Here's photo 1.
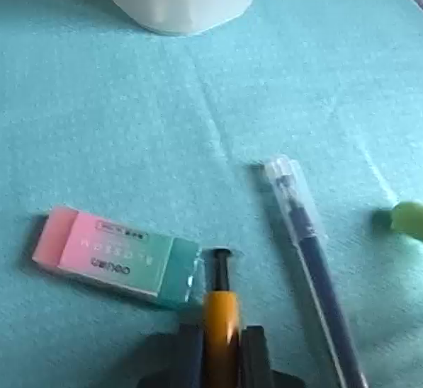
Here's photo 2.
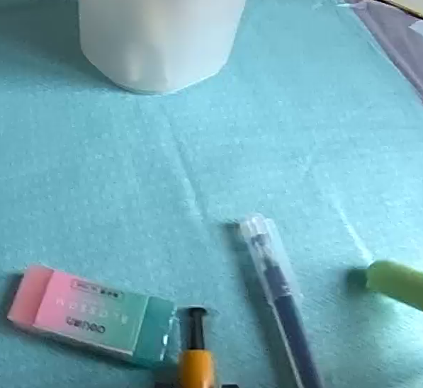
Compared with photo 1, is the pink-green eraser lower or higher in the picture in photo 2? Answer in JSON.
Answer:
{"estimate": "lower"}
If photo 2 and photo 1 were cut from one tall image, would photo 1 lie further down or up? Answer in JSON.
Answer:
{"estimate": "down"}
